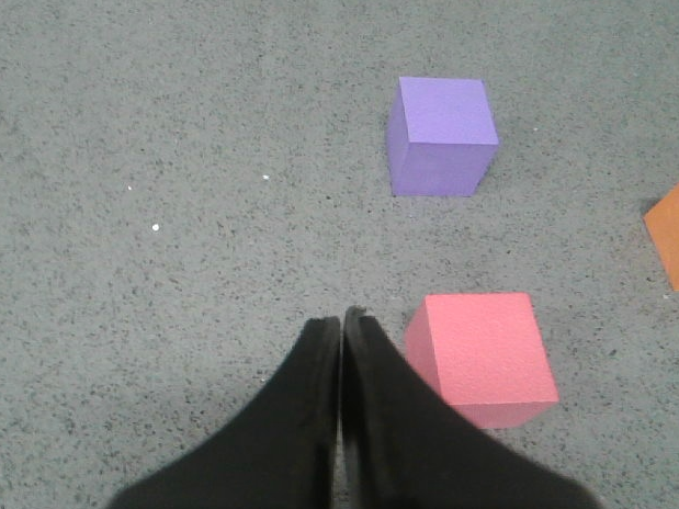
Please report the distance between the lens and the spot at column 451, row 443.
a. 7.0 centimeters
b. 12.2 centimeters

a

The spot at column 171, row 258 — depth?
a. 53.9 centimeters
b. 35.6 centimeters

b

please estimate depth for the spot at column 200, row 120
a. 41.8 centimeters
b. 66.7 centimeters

a

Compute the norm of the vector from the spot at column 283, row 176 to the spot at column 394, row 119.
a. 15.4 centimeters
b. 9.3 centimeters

b

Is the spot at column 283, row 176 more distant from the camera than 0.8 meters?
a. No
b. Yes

a

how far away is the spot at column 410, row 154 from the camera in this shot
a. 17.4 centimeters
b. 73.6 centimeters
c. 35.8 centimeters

c

